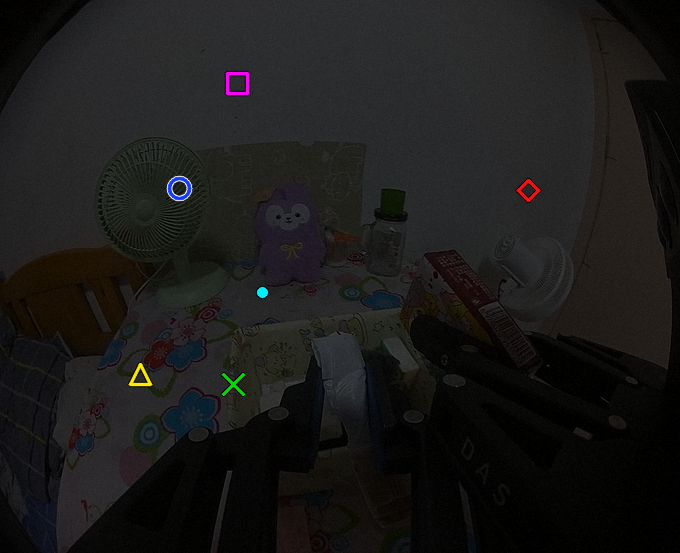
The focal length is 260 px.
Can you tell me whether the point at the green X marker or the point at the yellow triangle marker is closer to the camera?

the point at the green X marker

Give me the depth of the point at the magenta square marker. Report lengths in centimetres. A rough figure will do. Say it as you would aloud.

thirty-nine centimetres

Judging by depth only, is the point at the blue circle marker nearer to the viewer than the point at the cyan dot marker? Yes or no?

yes

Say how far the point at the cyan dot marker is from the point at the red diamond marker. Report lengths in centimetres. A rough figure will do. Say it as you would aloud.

ninety-two centimetres

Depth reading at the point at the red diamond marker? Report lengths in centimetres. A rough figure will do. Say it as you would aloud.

seventy centimetres

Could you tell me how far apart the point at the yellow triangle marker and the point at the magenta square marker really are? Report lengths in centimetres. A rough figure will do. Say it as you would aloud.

fifty-nine centimetres

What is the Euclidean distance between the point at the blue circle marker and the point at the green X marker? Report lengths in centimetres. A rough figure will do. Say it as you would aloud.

thirty-one centimetres

